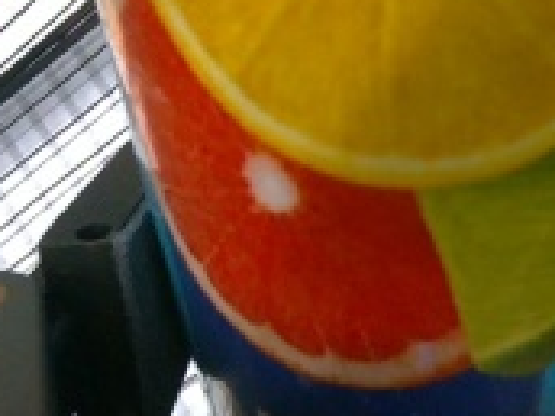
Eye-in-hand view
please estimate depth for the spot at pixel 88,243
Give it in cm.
8.0 cm
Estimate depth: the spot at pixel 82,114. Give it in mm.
244 mm
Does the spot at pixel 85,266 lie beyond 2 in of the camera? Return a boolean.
true
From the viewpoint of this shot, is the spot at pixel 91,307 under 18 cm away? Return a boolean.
true
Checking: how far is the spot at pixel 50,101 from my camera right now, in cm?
24.6 cm
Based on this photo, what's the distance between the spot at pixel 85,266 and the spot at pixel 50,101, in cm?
18.0 cm
